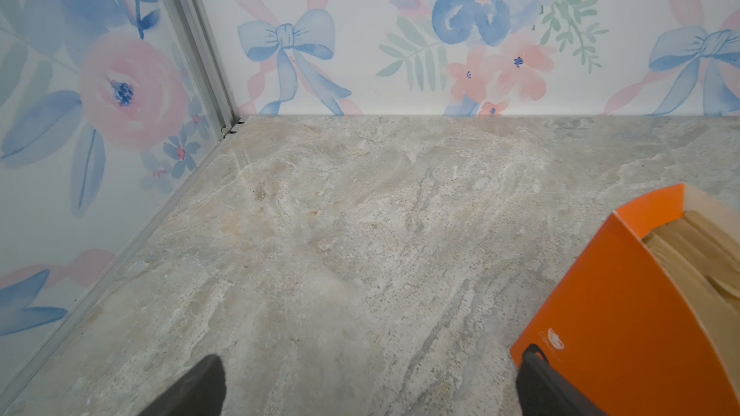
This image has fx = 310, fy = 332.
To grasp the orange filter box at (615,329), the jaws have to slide right.
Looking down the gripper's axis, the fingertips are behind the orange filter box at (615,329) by 1 in.
